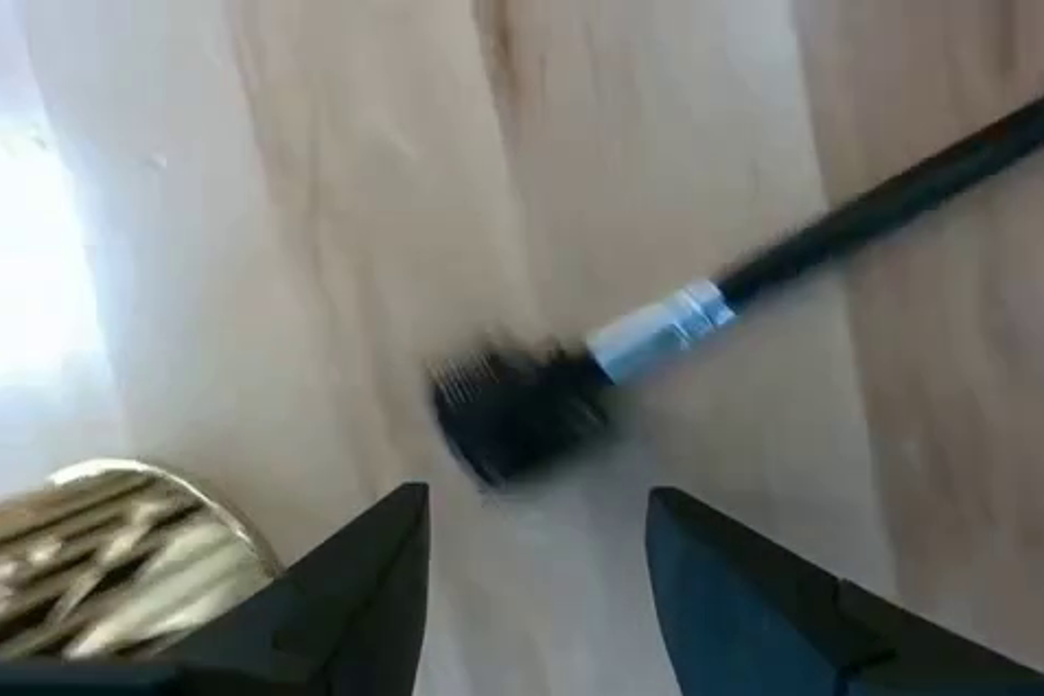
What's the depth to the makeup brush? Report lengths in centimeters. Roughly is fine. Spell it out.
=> Eleven centimetres
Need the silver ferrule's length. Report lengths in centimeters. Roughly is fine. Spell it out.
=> Two centimetres
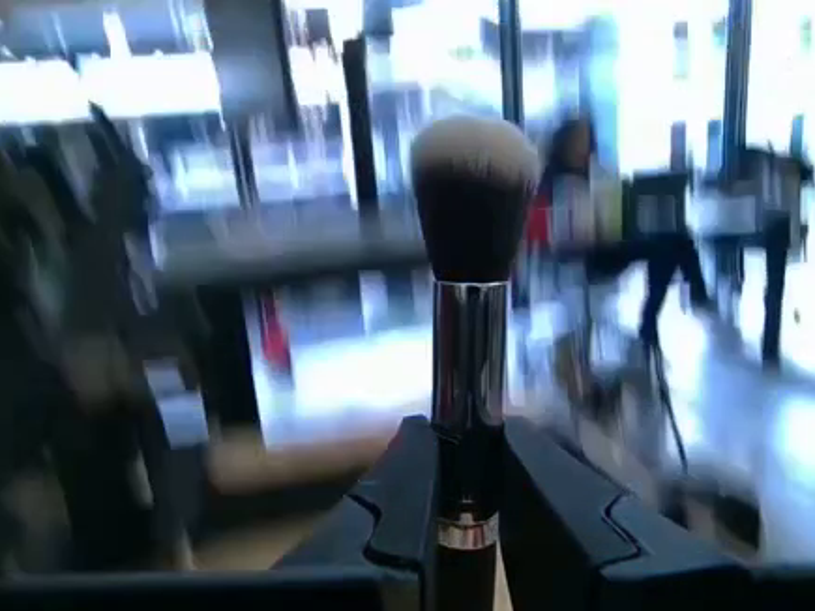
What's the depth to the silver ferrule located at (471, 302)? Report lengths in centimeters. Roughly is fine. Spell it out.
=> Nine centimetres
